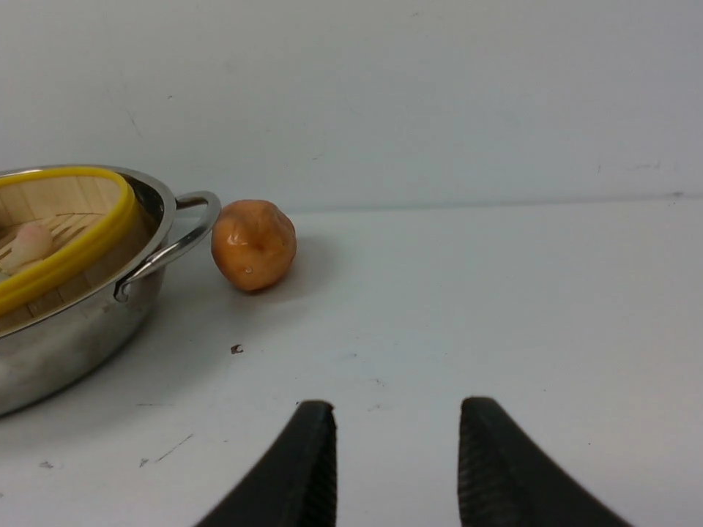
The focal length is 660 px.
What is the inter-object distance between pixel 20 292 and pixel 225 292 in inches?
6.11

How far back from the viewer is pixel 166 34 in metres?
0.524

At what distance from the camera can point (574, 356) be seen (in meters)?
0.383

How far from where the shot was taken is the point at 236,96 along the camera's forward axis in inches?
21.42

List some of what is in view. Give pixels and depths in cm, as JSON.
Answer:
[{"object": "pot", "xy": [36, 359], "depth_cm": 36.3}]

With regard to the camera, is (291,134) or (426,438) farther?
(291,134)

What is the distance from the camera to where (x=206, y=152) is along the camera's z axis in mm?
576

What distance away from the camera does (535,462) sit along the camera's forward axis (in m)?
0.090

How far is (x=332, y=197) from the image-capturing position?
58.5 cm

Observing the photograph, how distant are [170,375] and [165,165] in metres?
0.242

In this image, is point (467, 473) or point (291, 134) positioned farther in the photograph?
point (291, 134)

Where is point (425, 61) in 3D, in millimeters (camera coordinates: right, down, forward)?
(56, -154, 509)

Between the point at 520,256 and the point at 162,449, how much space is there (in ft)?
0.919

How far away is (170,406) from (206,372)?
32 mm

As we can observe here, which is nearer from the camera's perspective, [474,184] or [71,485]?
[71,485]

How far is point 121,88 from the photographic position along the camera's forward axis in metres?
0.554

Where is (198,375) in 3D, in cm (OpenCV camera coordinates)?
(-9.3, 6.8, 40.8)

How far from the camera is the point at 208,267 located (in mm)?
520
